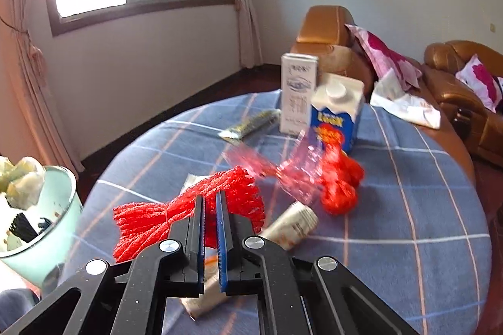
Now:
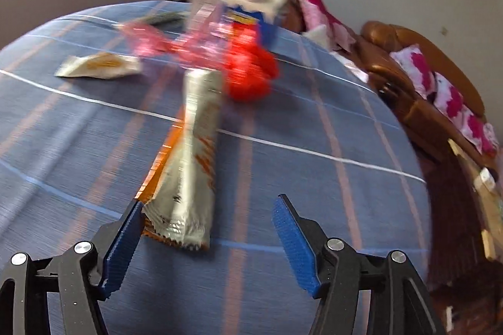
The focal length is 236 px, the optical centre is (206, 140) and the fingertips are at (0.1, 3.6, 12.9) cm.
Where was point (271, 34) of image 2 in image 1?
[355, 129]
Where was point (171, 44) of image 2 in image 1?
[276, 170]
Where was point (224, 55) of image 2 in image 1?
[319, 175]
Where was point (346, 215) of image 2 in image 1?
[417, 289]
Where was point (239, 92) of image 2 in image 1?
[334, 207]
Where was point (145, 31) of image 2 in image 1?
[251, 158]
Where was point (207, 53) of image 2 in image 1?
[304, 177]
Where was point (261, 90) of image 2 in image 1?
[350, 205]
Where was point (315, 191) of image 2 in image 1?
[393, 275]
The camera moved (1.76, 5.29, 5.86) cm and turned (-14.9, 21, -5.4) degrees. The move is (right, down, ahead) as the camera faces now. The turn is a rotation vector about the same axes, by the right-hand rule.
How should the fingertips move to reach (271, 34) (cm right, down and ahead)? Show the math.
Match in image 1: (355, 129)
Lens distortion: too large to triangulate
Depth ≈ 29.3 cm
Right of the camera ≈ 9.0 cm
Down from the camera ≈ -14.5 cm
Offset = (right, down, depth) − fingertips = (9.0, -14.5, 29.3) − (0.1, 3.6, 12.9) = (8.9, -18.1, 16.4) cm
Between the fingers? no
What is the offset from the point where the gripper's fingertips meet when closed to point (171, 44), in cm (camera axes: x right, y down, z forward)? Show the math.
Match in image 1: (276, 170)
Lens distortion: too large to triangulate
Depth ≈ 21.2 cm
Right of the camera ≈ -3.3 cm
Down from the camera ≈ -9.2 cm
Offset = (right, down, depth) − fingertips = (-3.3, -9.2, 21.2) − (0.1, 3.6, 12.9) = (-3.4, -12.8, 8.3) cm
Between the fingers? no
